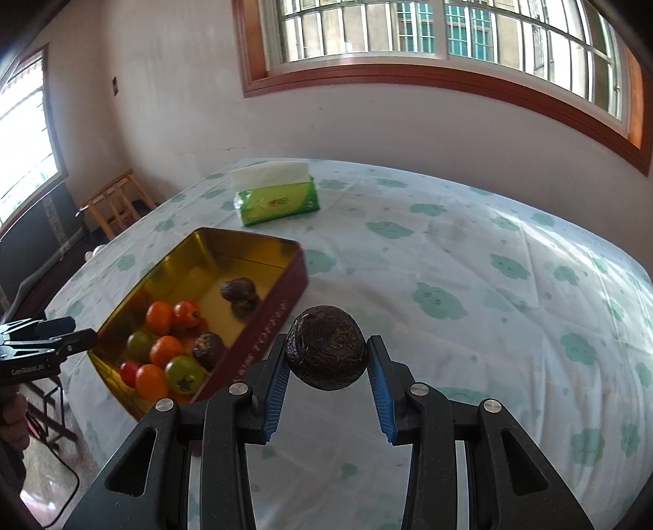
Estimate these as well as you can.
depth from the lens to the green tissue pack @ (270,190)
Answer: Roughly 37.5 centimetres
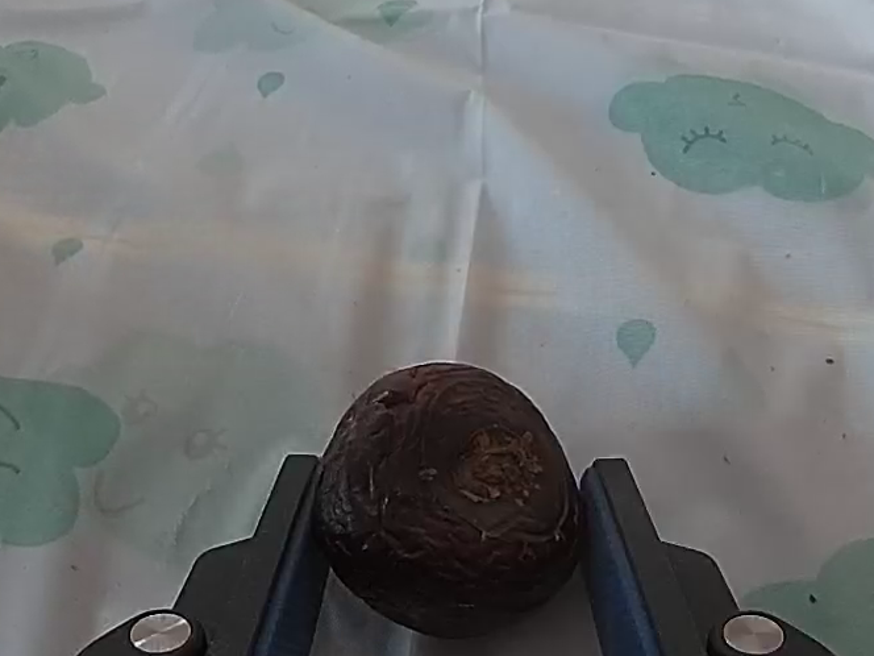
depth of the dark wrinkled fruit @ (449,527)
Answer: Roughly 10.1 centimetres
